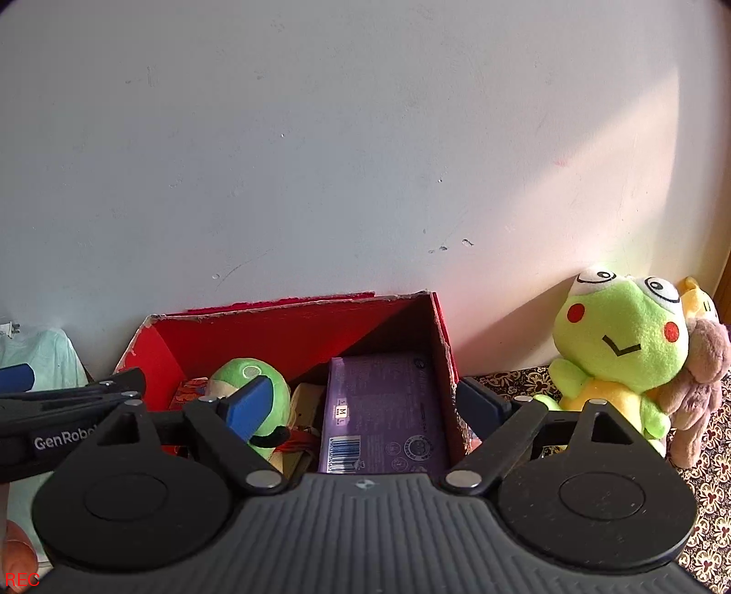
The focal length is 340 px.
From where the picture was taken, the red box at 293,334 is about thirty-one centimetres away.
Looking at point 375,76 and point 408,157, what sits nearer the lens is point 375,76.
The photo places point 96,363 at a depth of thirty-four centimetres.
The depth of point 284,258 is twenty-eight centimetres.
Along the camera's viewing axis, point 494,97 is twenty-one centimetres out.
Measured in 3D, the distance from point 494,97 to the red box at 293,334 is twenty-seven centimetres.
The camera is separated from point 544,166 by twenty-four centimetres.
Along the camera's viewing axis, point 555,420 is eight centimetres out.
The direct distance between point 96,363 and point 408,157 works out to forty-five centimetres.
